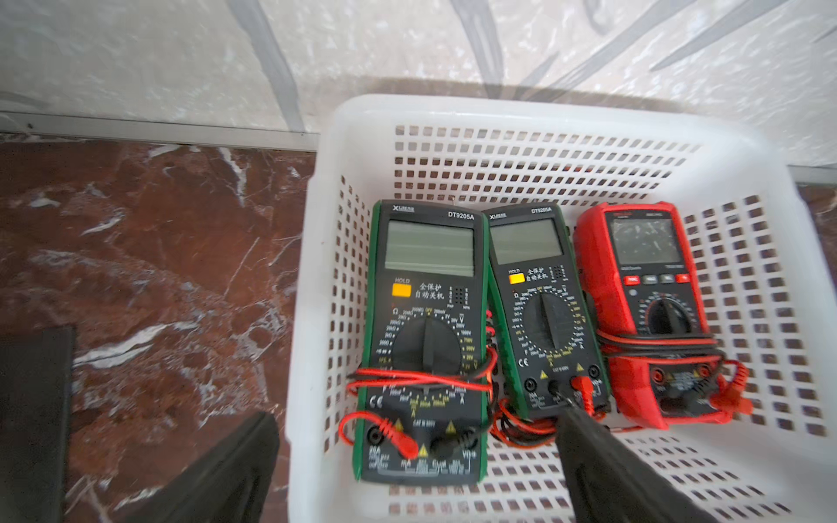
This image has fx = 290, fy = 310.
Distance from the claw tips to the white perforated basket seen at (344, 117) is estimated at 18.2 centimeters.
